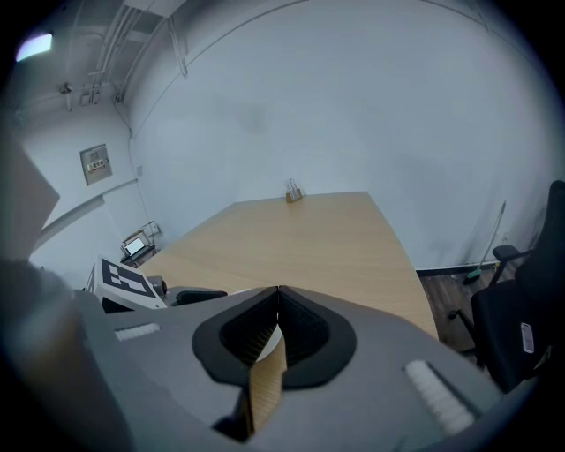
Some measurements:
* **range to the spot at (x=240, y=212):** 0.779 m
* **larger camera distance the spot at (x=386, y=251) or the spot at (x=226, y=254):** the spot at (x=226, y=254)
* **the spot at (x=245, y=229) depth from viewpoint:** 0.555 m
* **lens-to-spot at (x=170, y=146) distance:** 0.980 m
